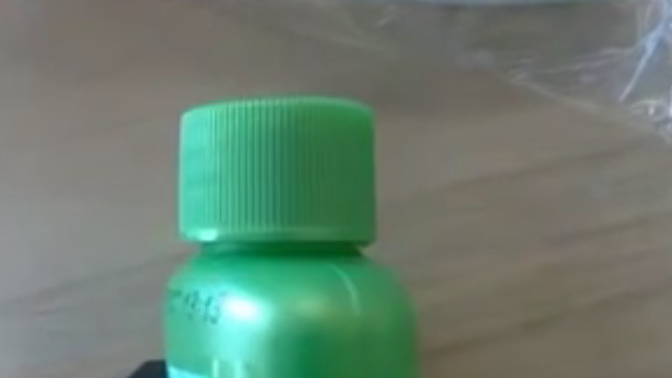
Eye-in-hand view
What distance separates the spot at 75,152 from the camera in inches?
3.7 inches.
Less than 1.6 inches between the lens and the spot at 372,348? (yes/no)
No.
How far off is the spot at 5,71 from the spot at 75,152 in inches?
0.6 inches.
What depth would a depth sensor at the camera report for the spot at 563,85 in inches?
3.6 inches.
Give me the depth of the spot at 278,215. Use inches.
2.9 inches.
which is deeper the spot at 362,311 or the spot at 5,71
The spot at 5,71.
